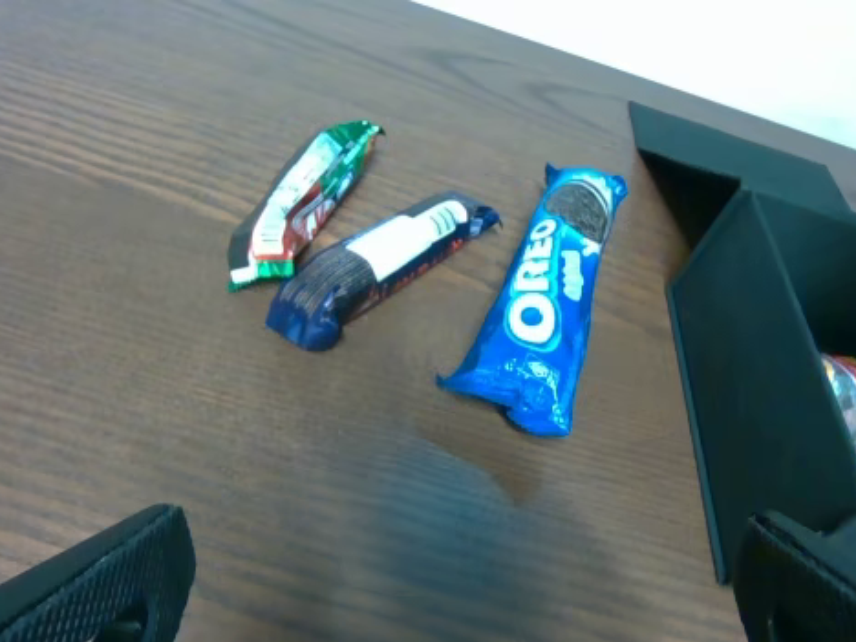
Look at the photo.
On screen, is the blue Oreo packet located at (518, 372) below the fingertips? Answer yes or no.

No

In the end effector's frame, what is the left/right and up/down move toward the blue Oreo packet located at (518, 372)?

1.0 in right, 2.1 in down

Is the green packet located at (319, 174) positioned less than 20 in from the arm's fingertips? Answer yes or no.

Yes

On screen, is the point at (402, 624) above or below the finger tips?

Below

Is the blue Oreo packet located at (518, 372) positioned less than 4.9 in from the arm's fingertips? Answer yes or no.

No

